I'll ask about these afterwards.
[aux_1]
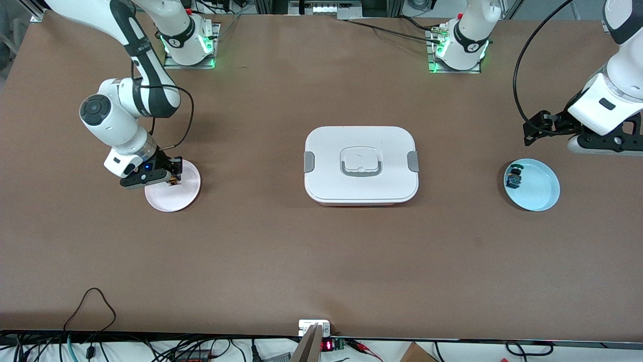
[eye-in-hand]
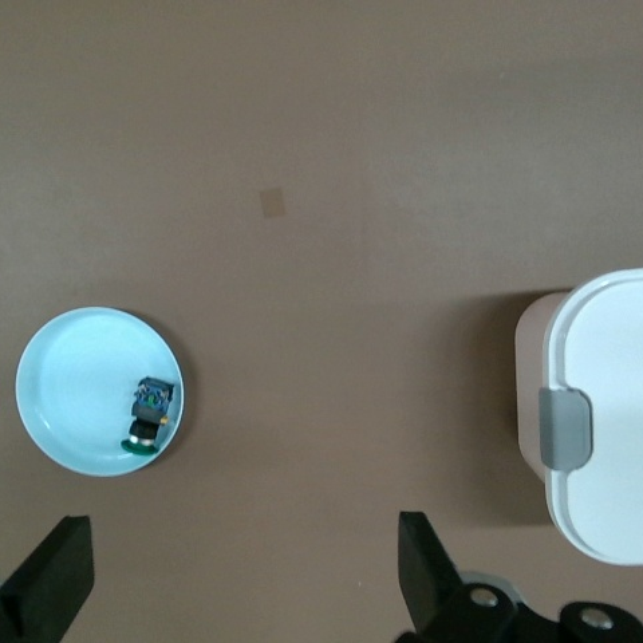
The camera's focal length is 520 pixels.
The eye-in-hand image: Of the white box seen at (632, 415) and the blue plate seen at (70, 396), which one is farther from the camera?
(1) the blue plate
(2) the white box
1
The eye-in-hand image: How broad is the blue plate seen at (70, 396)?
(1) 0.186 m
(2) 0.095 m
1
